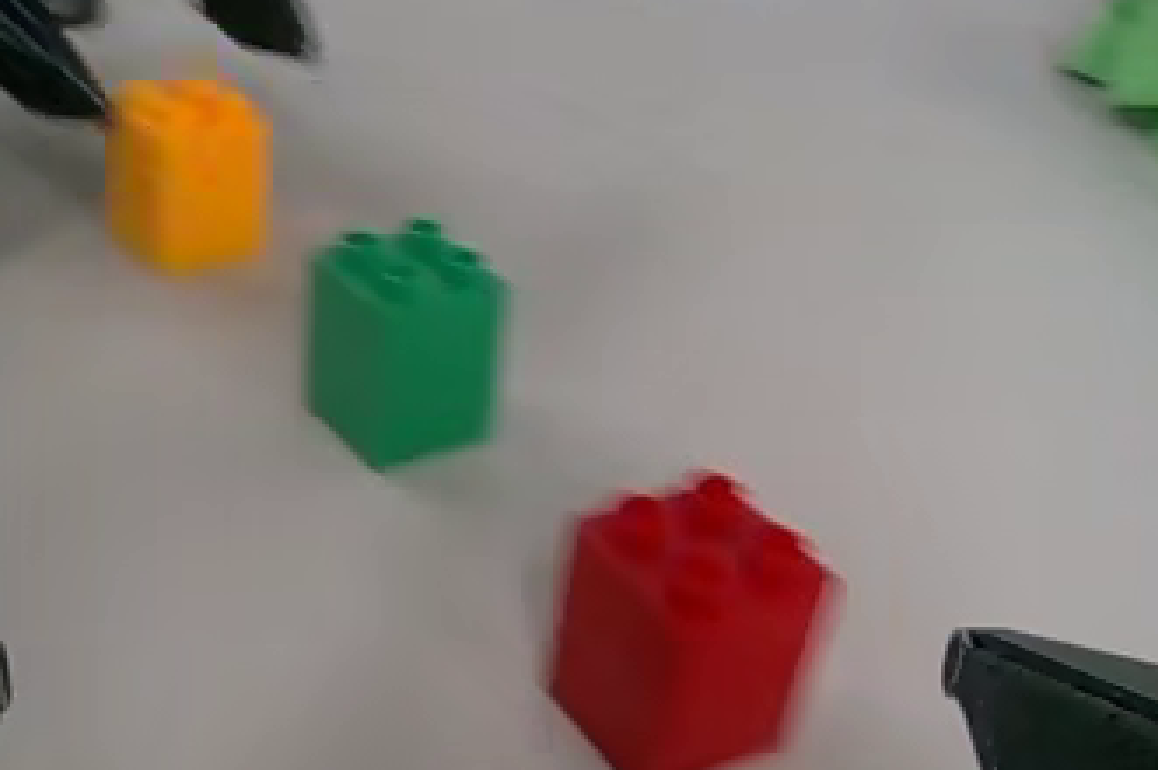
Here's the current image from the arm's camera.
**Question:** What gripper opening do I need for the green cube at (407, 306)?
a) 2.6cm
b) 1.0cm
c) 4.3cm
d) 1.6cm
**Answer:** c

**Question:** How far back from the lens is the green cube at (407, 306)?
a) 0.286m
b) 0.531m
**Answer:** a

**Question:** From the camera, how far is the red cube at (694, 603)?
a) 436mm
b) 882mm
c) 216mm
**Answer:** c

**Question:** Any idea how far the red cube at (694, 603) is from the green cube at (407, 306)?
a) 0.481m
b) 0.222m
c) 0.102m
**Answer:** c

